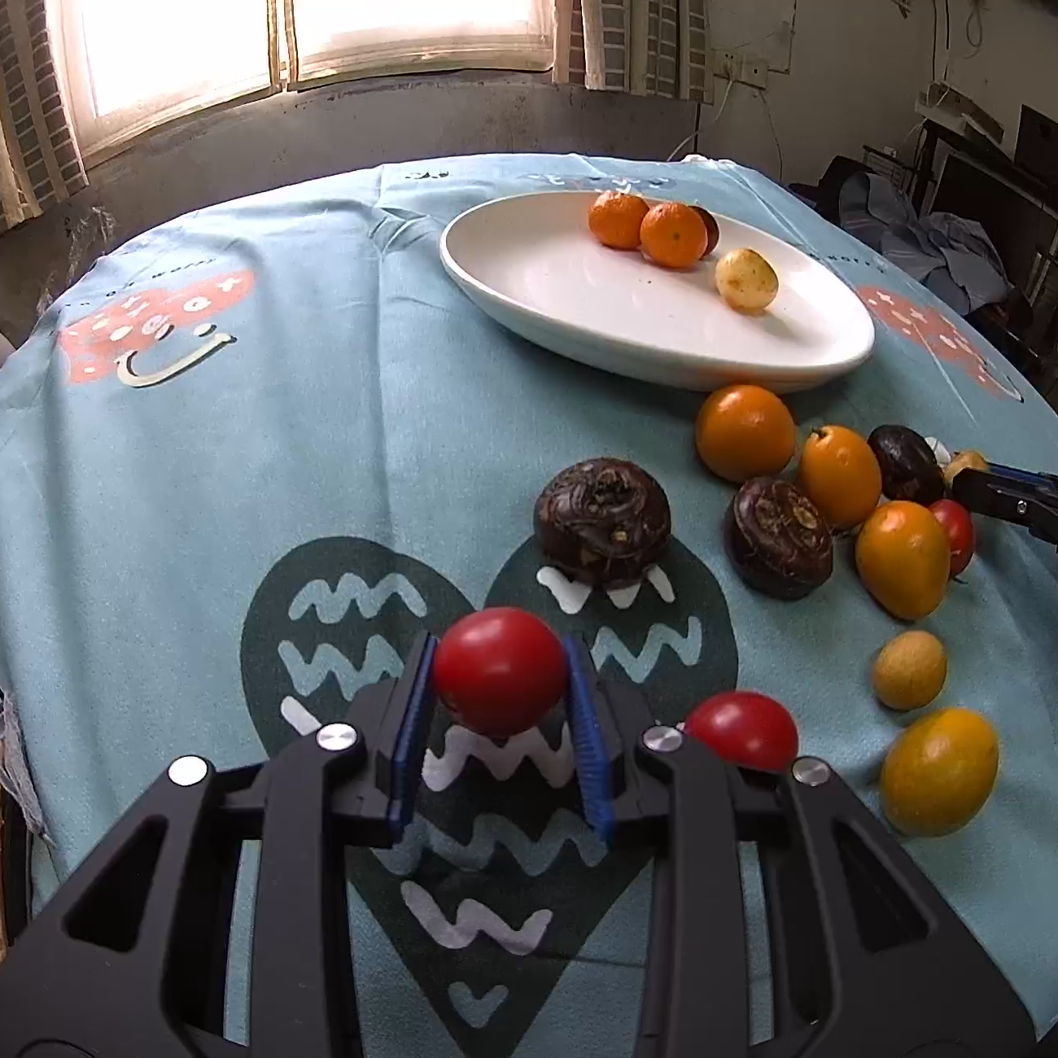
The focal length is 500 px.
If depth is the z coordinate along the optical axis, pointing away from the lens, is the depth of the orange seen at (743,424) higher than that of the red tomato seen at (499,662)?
yes
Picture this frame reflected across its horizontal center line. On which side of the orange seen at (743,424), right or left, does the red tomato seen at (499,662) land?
left
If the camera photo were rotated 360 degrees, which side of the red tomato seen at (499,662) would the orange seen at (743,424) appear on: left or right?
right
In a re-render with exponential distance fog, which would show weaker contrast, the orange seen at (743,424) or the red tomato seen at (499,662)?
the orange
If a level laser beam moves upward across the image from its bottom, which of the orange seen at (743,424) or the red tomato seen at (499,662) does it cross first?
the red tomato
